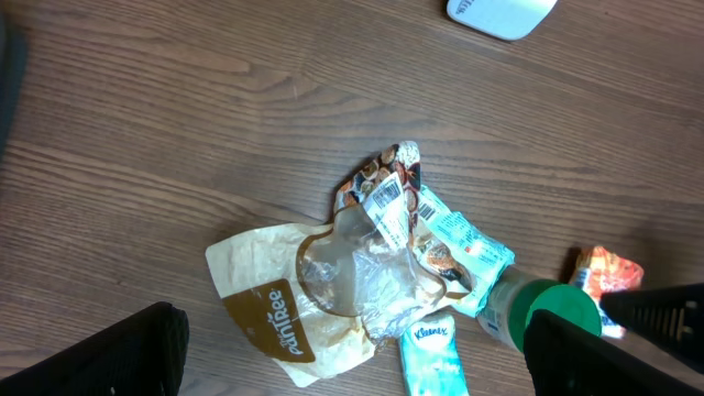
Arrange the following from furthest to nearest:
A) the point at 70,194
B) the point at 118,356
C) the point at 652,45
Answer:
the point at 652,45, the point at 70,194, the point at 118,356

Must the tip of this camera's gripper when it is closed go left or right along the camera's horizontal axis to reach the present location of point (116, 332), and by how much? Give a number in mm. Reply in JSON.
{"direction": "left", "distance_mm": 49}

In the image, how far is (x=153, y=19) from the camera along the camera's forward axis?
0.322 meters

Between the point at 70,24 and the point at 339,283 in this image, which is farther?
the point at 70,24

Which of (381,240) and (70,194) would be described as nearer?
(381,240)

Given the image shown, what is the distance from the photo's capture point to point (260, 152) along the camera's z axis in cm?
32.9

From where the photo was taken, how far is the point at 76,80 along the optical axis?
0.309 meters

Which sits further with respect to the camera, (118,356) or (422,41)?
(422,41)

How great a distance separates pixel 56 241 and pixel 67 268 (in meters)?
0.025

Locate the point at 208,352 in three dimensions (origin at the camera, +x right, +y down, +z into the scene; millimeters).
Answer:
(-127, 134, 311)

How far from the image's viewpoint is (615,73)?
0.394 metres

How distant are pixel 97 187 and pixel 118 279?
0.268ft

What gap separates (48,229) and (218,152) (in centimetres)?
15.3

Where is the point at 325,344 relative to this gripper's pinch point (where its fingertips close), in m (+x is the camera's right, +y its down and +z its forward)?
(-0.021, 0.078, 0.178)

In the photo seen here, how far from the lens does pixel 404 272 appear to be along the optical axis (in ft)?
0.927

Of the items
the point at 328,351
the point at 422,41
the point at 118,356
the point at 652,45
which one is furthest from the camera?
the point at 652,45

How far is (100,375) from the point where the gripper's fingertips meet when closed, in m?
0.055

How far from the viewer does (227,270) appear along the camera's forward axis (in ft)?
0.958

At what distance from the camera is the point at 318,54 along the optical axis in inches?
13.52

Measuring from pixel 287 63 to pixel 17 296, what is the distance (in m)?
0.303

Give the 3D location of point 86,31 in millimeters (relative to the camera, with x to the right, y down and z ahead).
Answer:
(-237, -149, 313)

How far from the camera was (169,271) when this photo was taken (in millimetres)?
310

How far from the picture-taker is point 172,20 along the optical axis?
0.325m

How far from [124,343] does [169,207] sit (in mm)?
266

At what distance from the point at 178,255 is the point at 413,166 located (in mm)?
218

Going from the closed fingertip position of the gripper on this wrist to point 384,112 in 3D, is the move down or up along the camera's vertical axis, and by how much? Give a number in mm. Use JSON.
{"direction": "up", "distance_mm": 118}

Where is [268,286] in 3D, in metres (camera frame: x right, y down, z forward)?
(-0.067, 0.069, 0.281)
